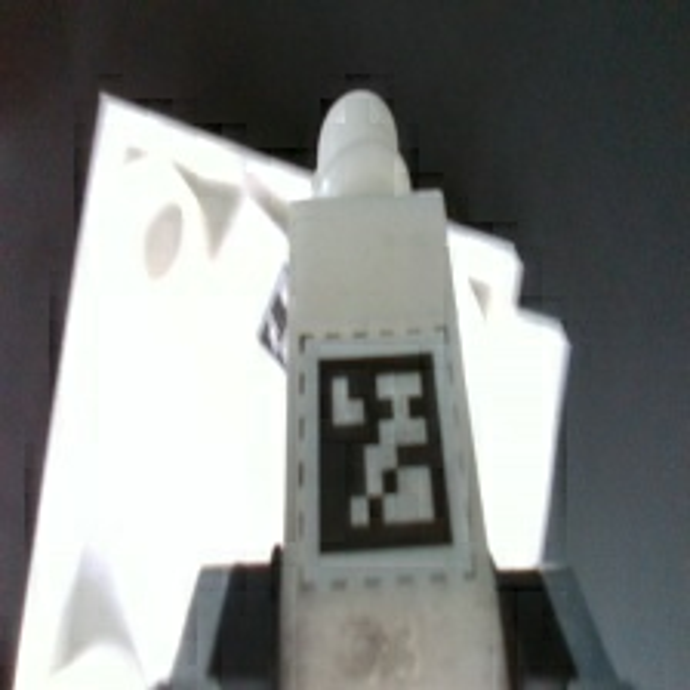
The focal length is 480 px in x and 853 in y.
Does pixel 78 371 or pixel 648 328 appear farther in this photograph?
pixel 648 328

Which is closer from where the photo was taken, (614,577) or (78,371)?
(78,371)

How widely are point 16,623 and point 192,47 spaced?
159mm

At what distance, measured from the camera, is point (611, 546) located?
21.8 centimetres

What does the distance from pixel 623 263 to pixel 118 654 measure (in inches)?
9.49

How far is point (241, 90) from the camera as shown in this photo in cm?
21.7

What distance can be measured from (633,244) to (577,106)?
4.4cm

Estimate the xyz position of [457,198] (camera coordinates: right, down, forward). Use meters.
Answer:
(0.049, -0.036, 0.220)

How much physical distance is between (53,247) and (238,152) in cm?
9.2

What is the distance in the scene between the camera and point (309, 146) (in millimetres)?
218

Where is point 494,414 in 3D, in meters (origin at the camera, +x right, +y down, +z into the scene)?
(0.056, 0.016, 0.188)

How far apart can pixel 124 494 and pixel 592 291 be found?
0.211m

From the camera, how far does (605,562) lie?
0.715ft

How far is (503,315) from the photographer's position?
0.189 m

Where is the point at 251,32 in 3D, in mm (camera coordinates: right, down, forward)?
(-44, -77, 218)

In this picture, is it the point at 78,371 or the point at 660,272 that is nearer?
the point at 78,371

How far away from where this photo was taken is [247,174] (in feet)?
0.614

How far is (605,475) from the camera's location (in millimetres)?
219

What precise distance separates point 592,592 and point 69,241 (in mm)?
246

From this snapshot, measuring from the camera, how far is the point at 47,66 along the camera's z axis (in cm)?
21.4

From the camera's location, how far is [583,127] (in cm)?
22.3
